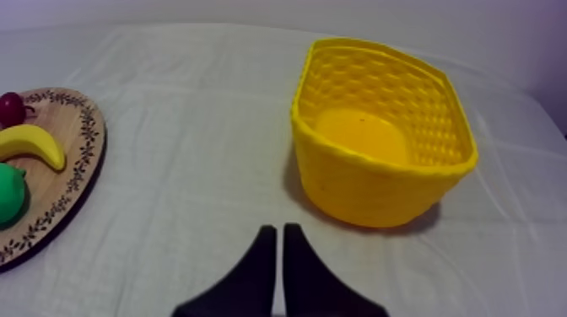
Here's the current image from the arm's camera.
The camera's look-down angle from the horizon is 46 deg.
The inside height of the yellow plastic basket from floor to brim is 0.100 m.
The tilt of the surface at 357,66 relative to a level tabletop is 86 deg.
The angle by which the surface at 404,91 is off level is 82 deg.
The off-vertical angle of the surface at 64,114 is 79 deg.
